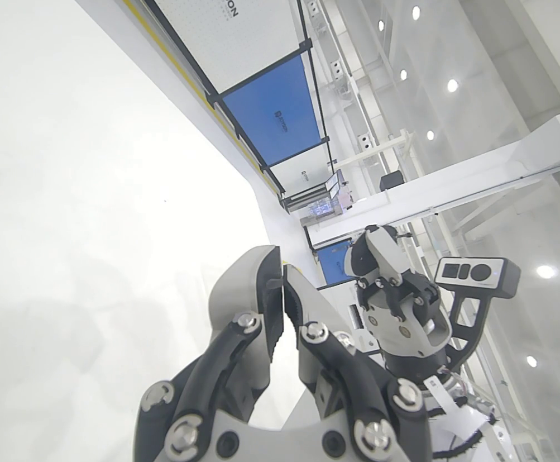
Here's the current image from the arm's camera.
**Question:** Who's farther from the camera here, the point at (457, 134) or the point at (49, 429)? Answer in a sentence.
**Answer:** I'd go with the point at (457, 134).

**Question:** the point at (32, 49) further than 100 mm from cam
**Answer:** Yes

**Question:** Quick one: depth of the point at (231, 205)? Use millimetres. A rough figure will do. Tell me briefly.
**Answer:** Roughly 564 mm from the viewpoint.

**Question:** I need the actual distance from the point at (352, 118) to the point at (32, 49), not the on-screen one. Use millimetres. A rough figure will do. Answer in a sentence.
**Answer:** I'd say 4908 mm.

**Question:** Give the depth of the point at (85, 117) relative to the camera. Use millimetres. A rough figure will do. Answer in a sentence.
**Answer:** It's about 243 mm away.

